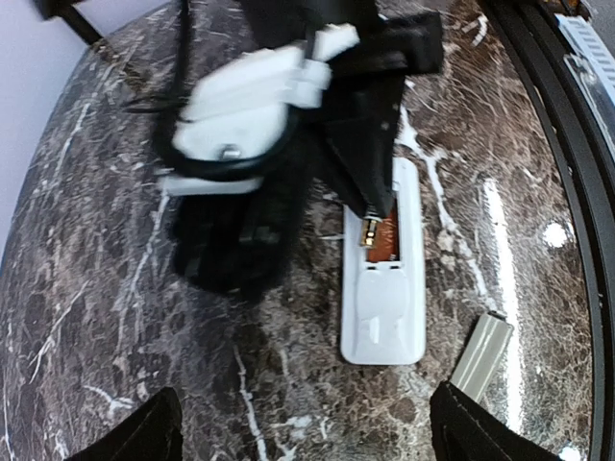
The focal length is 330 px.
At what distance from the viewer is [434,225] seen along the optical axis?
0.670 feet

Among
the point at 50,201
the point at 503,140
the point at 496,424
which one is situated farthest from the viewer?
the point at 50,201

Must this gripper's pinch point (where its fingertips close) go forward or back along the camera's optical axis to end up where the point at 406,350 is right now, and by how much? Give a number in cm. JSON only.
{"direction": "forward", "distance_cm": 7.8}

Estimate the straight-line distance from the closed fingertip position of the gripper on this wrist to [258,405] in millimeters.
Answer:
127

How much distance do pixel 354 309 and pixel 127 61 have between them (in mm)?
500

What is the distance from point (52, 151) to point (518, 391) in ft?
2.076

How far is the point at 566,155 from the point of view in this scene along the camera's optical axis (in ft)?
0.611

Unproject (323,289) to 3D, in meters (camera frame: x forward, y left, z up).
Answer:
(0.213, -0.016, -0.038)

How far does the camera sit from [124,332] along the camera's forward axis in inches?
9.92

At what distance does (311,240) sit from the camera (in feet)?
0.747

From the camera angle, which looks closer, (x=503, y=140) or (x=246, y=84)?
(x=246, y=84)

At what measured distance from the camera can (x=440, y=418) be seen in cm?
8.3

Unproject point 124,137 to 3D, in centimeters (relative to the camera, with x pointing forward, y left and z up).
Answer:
(34.6, 21.0, 11.3)

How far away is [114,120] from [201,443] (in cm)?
38.5

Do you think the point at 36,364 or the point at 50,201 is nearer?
the point at 36,364

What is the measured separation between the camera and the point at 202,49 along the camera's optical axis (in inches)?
14.24

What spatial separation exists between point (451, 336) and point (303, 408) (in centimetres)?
10.3

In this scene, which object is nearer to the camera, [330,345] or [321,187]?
[330,345]

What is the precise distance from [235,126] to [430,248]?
161 millimetres

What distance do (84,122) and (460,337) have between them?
0.531 m

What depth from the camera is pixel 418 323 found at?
0.175 meters

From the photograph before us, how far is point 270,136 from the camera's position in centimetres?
7.5

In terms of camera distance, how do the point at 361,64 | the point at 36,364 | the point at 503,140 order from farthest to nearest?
the point at 36,364
the point at 503,140
the point at 361,64

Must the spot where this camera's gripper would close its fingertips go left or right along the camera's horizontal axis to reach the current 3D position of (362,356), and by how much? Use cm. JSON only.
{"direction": "right", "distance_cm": 3.3}

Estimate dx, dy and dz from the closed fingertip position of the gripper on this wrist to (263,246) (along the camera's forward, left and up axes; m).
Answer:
(-0.015, 0.011, 0.051)

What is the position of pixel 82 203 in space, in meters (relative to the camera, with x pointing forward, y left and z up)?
(0.333, 0.259, 0.034)

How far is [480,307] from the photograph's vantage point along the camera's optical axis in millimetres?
178
